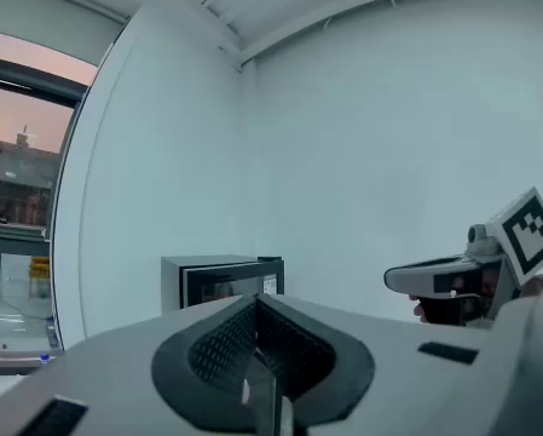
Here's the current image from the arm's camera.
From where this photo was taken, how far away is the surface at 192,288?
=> Its depth is about 46.2 centimetres.
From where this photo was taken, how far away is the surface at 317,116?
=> Its depth is about 103.1 centimetres.
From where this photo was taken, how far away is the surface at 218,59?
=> Its depth is about 112.1 centimetres.
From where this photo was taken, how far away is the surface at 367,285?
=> Its depth is about 84.7 centimetres.
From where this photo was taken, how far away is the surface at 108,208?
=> Its depth is about 57.2 centimetres.
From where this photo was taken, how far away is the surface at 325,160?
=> Its depth is about 99.7 centimetres.
